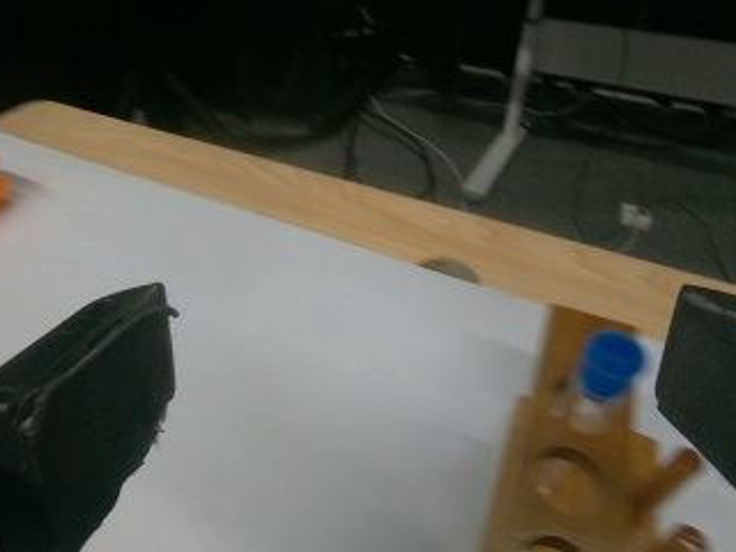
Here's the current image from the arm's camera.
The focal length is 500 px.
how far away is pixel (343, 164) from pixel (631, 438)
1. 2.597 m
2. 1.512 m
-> 2. 1.512 m
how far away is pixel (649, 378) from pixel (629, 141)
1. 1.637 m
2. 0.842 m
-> 1. 1.637 m
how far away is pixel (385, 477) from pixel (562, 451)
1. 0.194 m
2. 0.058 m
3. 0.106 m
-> 3. 0.106 m
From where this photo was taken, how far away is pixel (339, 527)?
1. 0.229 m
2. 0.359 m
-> 1. 0.229 m
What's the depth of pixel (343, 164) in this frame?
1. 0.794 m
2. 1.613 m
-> 2. 1.613 m
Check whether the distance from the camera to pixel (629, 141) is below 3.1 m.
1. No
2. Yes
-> 2. Yes
